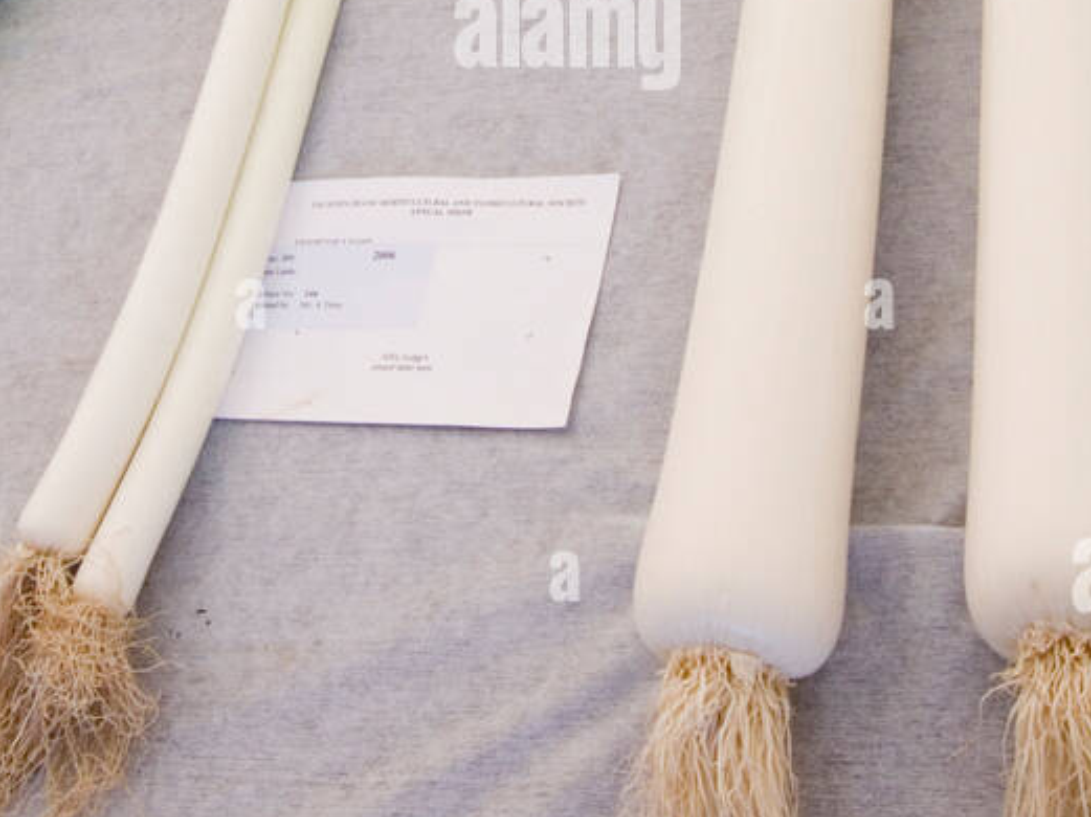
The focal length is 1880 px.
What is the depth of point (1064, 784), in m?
0.531
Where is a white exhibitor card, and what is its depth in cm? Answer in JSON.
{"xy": [428, 302], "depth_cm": 71.2}
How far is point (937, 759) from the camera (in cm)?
59.0
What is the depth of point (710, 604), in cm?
56.4
